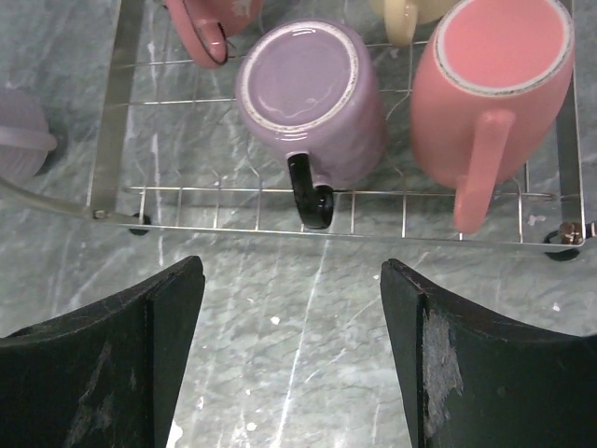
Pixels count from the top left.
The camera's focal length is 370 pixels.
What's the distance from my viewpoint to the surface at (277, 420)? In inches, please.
approximately 12.4 inches

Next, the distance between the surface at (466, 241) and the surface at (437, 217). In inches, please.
approximately 1.3 inches

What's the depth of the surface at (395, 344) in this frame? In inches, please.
approximately 5.0 inches

